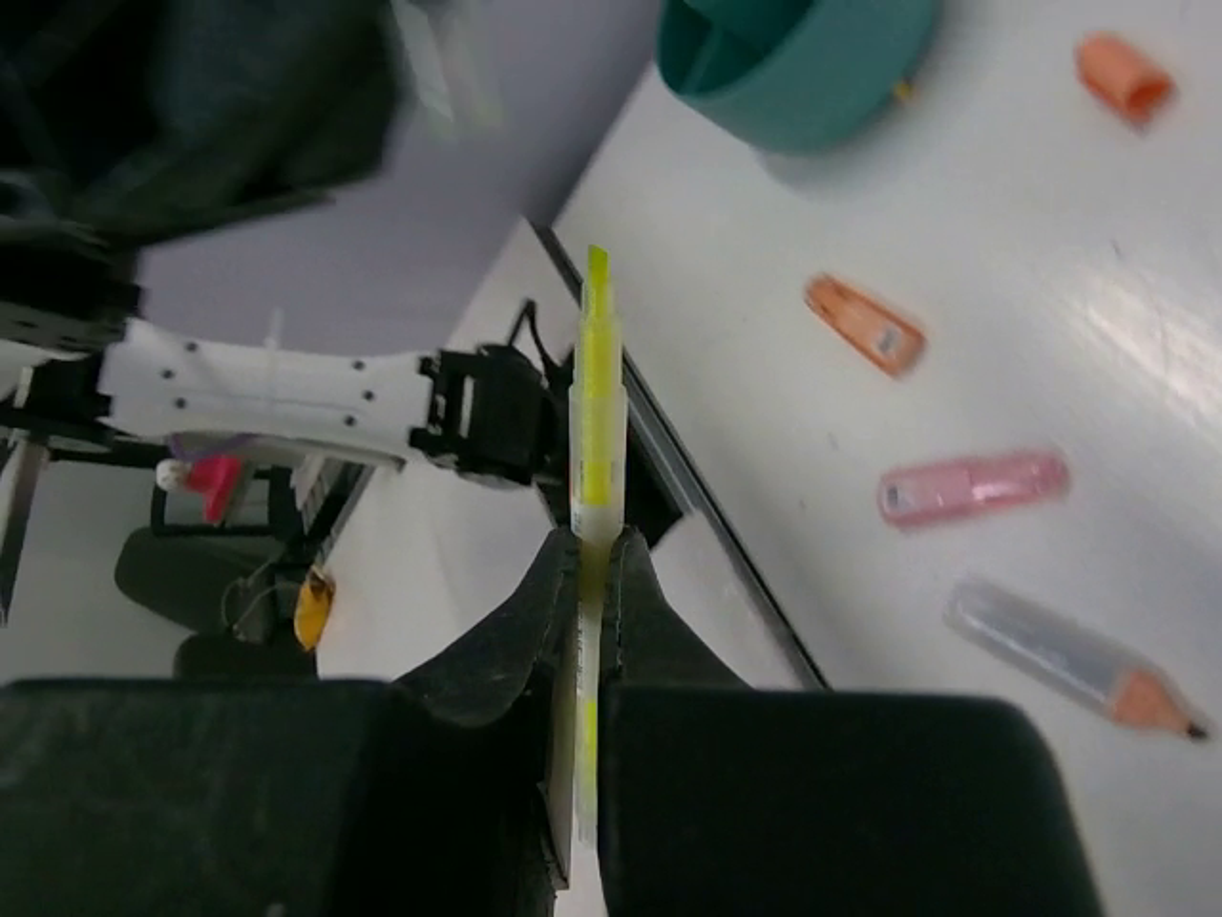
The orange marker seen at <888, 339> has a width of 25 mm.
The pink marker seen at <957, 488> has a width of 26 mm.
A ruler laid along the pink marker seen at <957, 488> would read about 85 mm.
